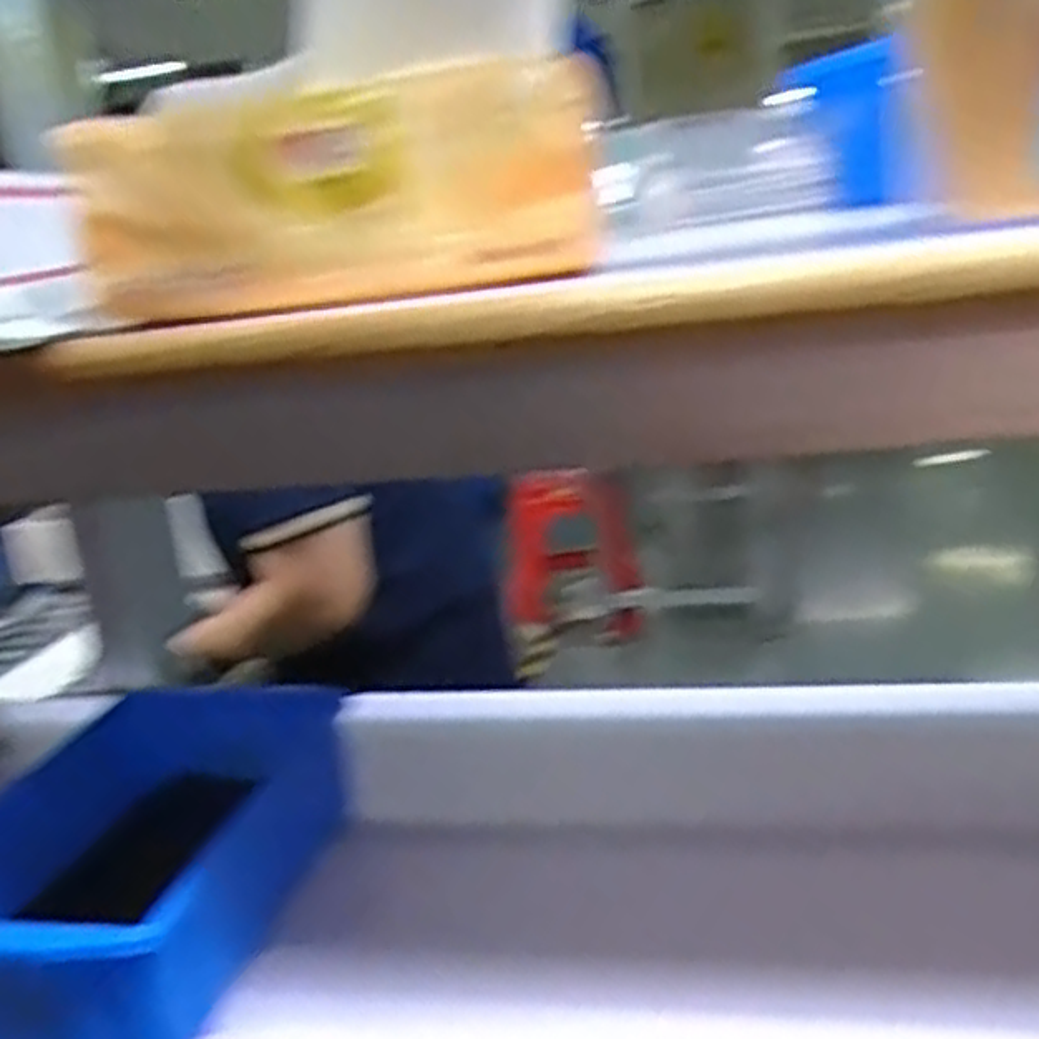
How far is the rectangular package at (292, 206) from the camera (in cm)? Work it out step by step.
Edge pixels: (76, 213), (595, 150)
Real size ≈ 12.7 cm
Size in pixels = √((595 − 76)² + (213 − 150)²) = 523 px
Focal length ≈ 1100 px
Depth = focal length × real size / size in pixels = 1100 × 12.7 / 523 = 26.7 cm
